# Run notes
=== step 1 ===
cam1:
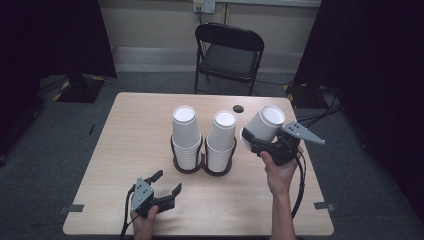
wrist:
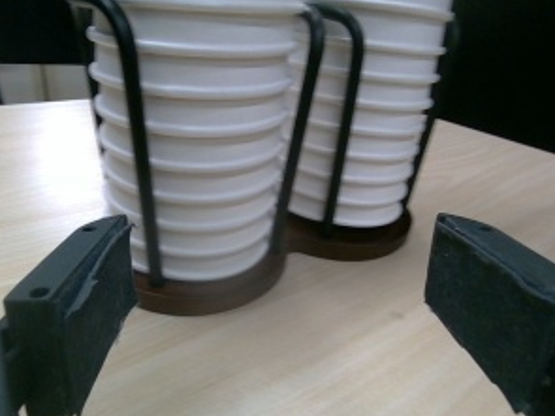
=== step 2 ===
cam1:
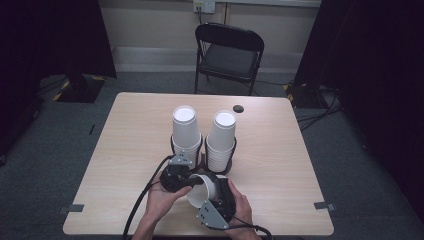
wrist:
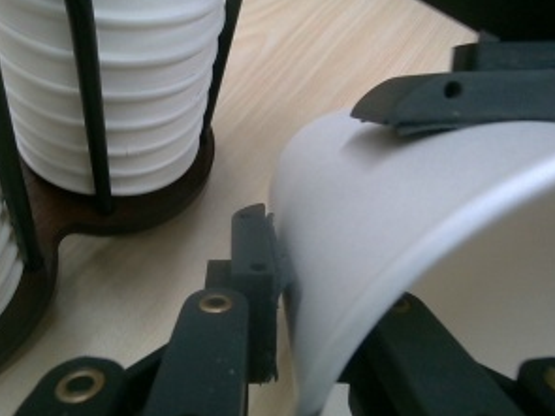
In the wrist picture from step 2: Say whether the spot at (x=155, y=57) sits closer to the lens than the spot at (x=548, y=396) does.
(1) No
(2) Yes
(1)

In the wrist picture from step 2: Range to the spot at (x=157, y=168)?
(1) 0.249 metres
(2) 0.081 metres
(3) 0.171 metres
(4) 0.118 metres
(3)

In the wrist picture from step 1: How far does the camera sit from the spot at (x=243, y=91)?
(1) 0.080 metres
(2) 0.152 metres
(2)

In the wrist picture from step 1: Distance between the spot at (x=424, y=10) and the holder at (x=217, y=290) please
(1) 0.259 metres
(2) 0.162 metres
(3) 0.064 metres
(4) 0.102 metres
(2)

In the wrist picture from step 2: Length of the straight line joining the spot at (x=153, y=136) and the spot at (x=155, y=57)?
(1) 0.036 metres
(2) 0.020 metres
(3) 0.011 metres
(1)

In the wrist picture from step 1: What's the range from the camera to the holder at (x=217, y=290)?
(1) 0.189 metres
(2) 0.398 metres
(1)

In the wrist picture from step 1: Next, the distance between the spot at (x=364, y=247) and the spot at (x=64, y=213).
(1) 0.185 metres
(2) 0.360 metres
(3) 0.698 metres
(1)

